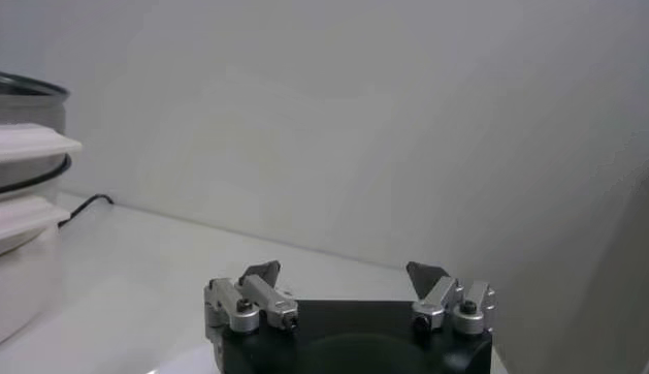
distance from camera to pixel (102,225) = 0.55 metres
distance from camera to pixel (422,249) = 0.60 metres
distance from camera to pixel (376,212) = 0.59 metres
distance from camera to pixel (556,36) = 0.49 metres
